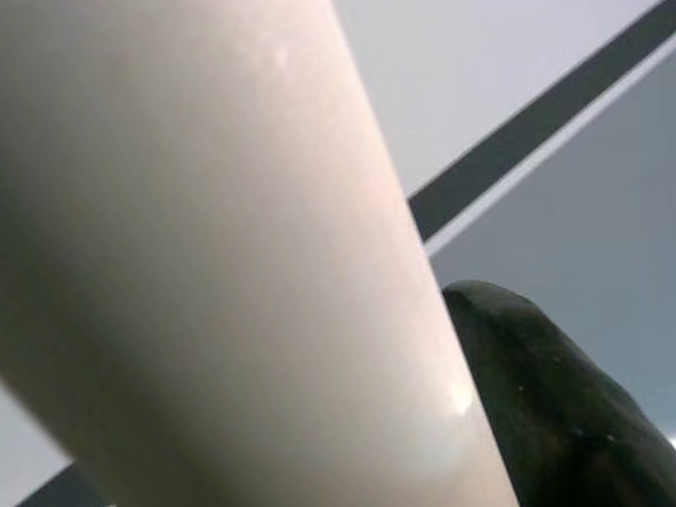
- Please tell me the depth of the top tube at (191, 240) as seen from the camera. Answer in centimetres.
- approx. 5.0cm
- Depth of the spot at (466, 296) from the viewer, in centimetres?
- approx. 8.5cm
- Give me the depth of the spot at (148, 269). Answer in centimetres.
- approx. 4.9cm
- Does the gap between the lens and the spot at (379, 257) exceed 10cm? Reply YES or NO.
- NO
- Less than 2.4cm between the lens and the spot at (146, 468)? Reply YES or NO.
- NO
